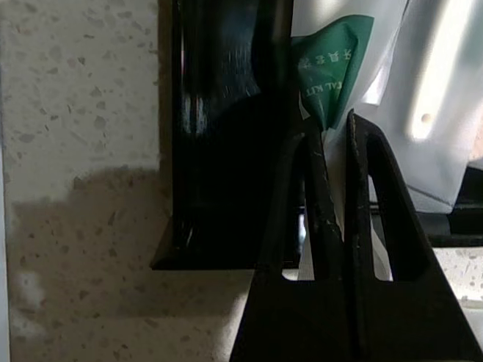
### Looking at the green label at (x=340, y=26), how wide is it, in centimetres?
2.0 centimetres

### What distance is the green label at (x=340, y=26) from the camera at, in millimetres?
147 millimetres

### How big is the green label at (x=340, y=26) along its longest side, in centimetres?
3.1 centimetres

